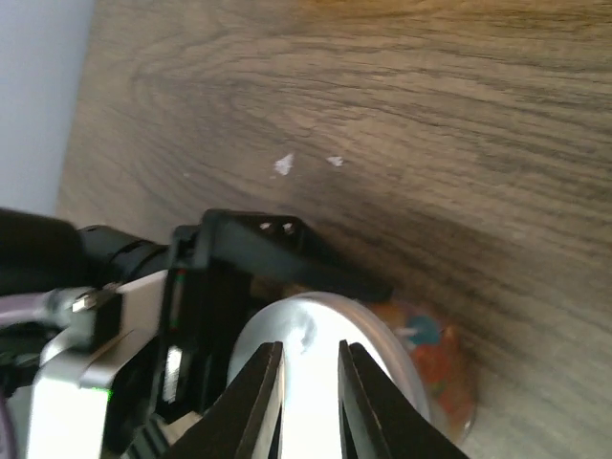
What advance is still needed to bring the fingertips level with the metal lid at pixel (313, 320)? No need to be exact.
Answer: Around 3 centimetres.
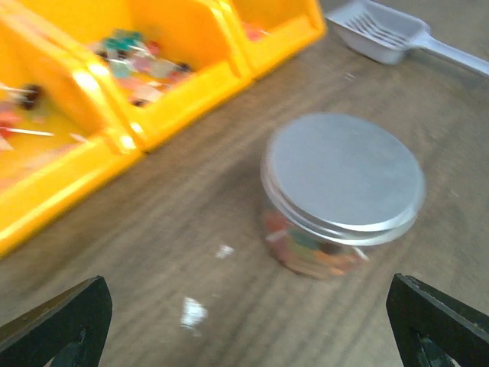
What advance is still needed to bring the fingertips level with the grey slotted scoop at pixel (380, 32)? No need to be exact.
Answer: Around 35 centimetres.
